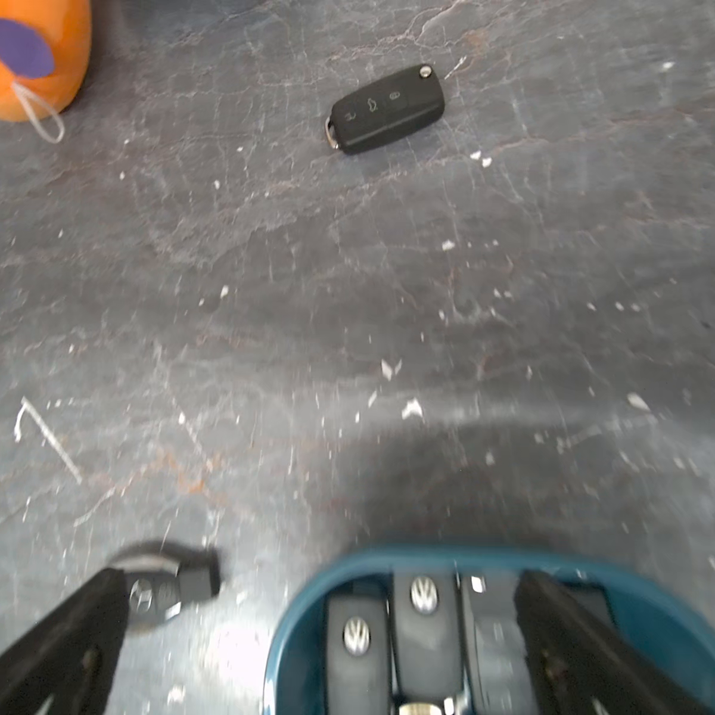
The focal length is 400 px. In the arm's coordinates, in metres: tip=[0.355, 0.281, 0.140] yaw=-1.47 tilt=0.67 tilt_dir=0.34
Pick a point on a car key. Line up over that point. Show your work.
Car key: pixel (179, 588)
Spot straight below the gripper: (372, 504)
Error right in the picture: about -0.103 m
Error up in the picture: about -0.043 m
Picture right, in the arm's axes = (cos(yaw), sin(yaw)) = (cos(-1.47), sin(-1.47)) = (0.101, -0.995)
Picture up, in the arm's axes = (-sin(yaw), cos(yaw)) = (0.995, 0.101)
Move = error right * picture right + error up * picture up = -0.103 * (0.101, -0.995) + (-0.043) * (0.995, 0.101) = (-0.053, 0.098) m
New position = tip + move = (0.355, 0.281) + (-0.053, 0.098) = (0.302, 0.379) m
Distance to move = sqrt((-0.053)^2 + 0.098^2) = 0.111 m
Already lined up (within 0.02 m)? 0.111 >= 0.02, so no
